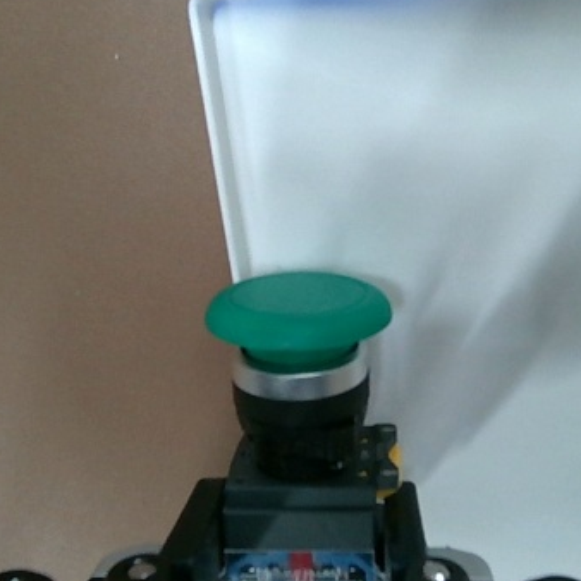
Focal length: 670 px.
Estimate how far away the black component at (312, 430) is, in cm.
14.1
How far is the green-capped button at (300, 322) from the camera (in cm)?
14.1
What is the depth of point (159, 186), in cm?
23.3
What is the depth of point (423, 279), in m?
0.215
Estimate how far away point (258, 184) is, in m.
0.213
